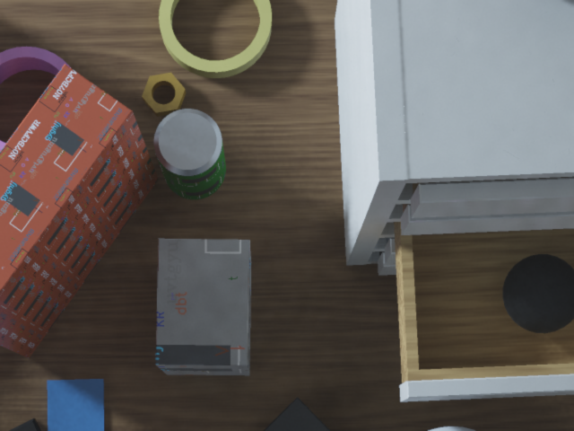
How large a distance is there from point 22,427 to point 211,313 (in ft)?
0.738

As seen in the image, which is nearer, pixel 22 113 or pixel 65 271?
pixel 65 271

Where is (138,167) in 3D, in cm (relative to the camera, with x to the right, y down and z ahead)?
(-11.5, -3.7, 138.8)

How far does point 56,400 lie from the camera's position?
148.4 cm

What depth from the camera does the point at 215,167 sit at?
1.407m

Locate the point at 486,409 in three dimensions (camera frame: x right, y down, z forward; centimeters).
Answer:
(16.6, 16.2, 149.1)

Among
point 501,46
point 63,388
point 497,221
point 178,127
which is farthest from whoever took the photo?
point 63,388

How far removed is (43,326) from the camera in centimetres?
145.7

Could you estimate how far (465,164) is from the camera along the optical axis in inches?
41.82

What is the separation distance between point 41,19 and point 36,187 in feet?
1.159

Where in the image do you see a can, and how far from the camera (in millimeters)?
[190, 153], 1383 millimeters

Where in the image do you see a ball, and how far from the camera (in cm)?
(540, 294), 125.4 cm

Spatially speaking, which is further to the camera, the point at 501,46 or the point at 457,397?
the point at 457,397

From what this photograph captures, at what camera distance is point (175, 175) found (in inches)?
54.90

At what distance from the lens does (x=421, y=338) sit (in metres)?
1.305

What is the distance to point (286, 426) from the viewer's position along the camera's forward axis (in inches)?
56.10

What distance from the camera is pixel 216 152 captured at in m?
1.385

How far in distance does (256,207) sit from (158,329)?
202 millimetres

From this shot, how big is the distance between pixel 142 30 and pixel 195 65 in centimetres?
6.5
